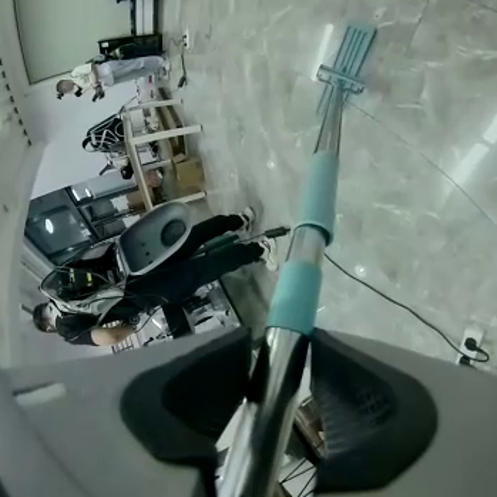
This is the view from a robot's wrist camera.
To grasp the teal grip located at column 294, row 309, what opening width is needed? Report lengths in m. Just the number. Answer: 0.023
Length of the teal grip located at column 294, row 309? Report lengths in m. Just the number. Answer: 0.036
